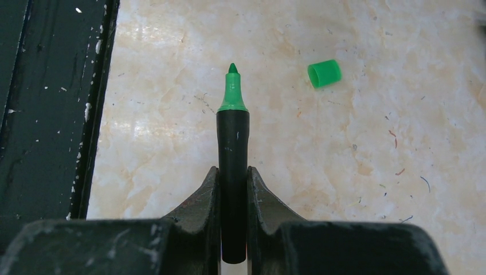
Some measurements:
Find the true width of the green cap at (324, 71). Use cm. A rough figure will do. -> ~3 cm
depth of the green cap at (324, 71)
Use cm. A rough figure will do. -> ~27 cm
